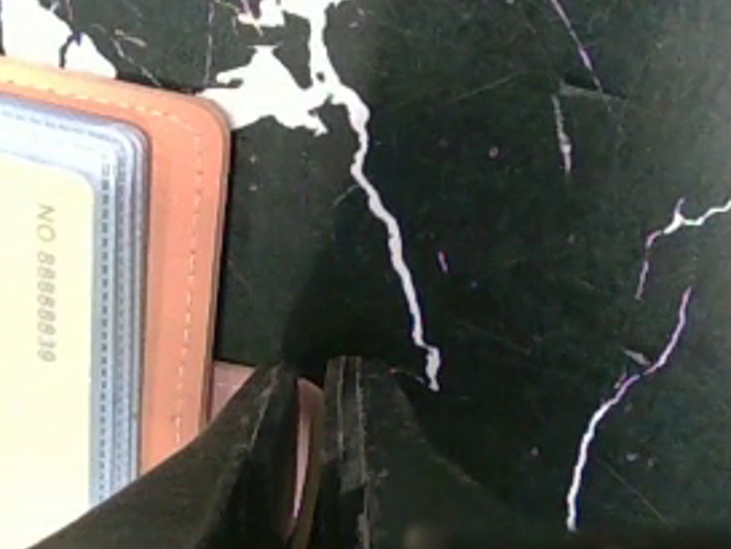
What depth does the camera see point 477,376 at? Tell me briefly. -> Somewhere near 14.7 cm.
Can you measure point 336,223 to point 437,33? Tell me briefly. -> About 3.0 cm.
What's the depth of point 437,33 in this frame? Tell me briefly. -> Roughly 12.7 cm.
